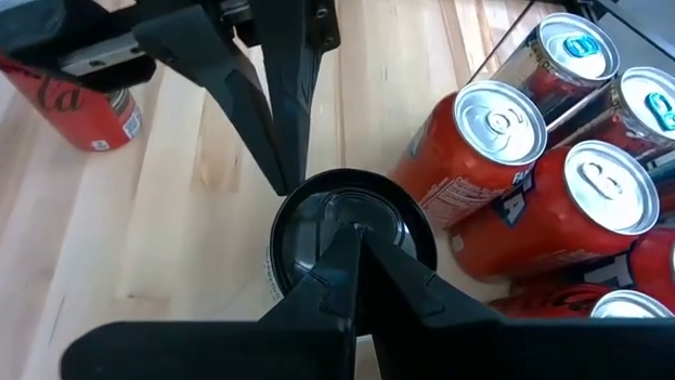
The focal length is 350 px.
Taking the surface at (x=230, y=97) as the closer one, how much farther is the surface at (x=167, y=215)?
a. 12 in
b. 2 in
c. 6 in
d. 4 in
c
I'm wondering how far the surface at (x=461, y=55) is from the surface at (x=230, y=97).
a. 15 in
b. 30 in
a
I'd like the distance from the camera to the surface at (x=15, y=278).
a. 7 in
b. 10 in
b
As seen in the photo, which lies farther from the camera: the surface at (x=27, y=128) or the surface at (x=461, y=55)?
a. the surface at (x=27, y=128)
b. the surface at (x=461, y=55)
b
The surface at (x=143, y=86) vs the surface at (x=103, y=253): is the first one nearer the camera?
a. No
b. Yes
a
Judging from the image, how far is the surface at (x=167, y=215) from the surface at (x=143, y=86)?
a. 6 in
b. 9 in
a
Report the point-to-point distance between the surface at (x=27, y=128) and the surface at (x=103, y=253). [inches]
6 in
